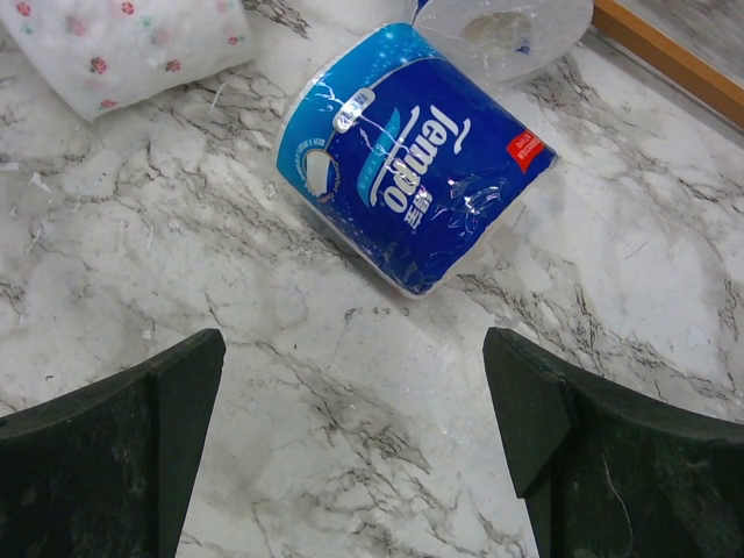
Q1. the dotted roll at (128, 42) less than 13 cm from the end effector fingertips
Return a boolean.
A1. False

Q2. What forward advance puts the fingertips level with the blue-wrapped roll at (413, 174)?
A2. 89 mm.

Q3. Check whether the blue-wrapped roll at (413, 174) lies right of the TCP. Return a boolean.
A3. True

